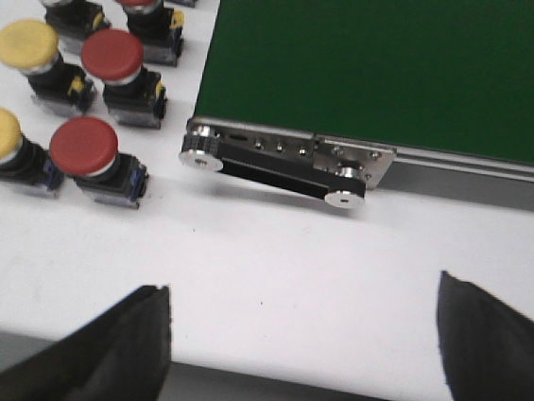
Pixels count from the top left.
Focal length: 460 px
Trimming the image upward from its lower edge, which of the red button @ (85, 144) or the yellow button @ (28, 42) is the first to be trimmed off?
The red button.
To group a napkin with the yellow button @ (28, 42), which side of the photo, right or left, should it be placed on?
Left.
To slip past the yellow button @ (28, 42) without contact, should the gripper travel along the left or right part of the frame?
Right.
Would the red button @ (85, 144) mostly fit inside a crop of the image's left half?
Yes.
